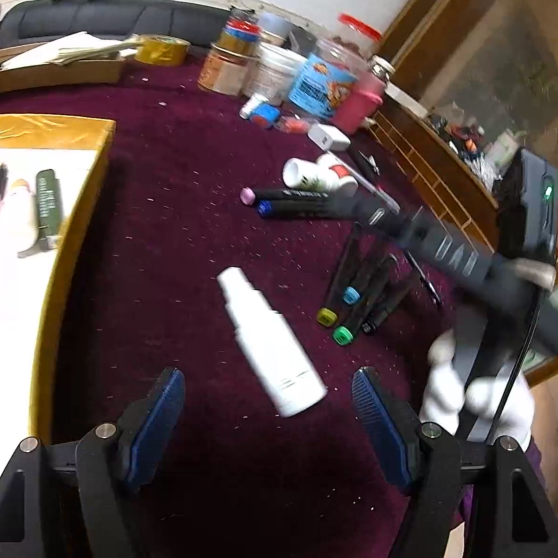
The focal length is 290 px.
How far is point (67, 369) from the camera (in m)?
0.125
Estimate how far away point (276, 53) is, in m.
0.362
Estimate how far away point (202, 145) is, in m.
0.285
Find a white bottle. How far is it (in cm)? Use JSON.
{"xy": [271, 347], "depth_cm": 17.2}
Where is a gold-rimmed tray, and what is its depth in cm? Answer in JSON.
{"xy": [60, 278], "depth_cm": 12.0}
